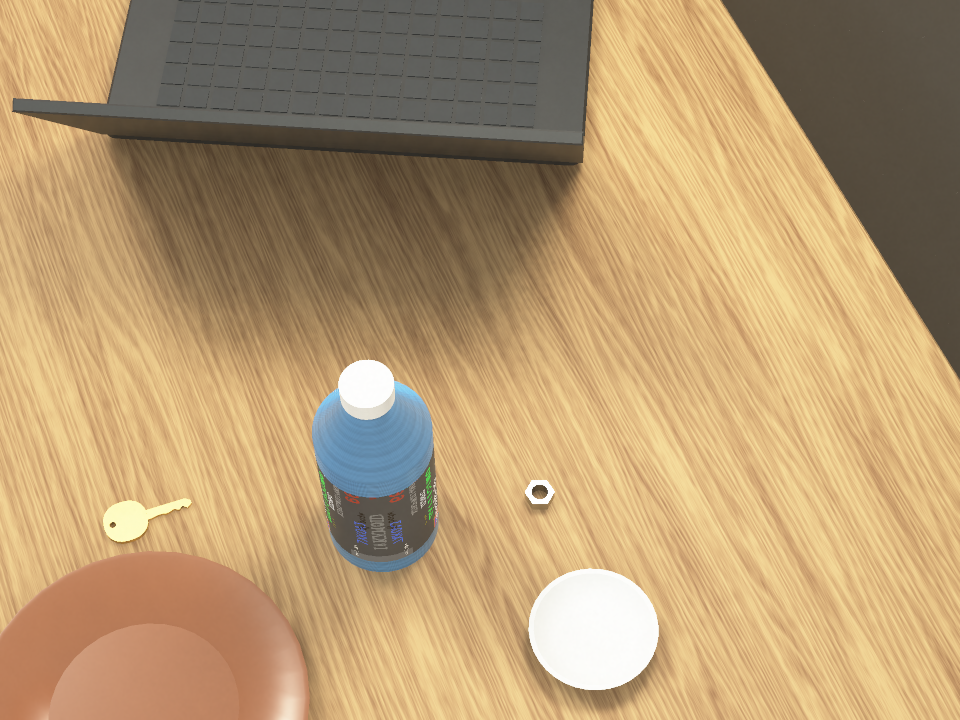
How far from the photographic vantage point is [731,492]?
46.05 inches

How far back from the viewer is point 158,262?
1260 millimetres

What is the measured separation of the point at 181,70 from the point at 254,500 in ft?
1.11

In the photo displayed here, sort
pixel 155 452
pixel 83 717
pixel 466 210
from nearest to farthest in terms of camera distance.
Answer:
1. pixel 83 717
2. pixel 155 452
3. pixel 466 210

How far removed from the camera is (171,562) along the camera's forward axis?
1133 mm

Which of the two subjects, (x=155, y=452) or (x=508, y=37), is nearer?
(x=155, y=452)

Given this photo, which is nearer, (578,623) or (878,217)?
(578,623)

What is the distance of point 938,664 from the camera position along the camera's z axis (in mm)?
1111

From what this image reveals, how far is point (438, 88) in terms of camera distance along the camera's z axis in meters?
1.31

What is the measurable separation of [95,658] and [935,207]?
0.72 meters

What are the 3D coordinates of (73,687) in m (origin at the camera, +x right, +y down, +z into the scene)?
(-0.238, 0.192, 1.106)

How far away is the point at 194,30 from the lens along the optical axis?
1.34 m

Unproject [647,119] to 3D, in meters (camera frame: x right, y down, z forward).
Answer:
(0.117, -0.168, 1.316)

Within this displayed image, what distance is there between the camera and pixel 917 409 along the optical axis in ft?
3.93

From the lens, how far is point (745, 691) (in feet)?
3.62

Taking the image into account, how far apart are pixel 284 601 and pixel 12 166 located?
38.4 cm

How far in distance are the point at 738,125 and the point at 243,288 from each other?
362 millimetres
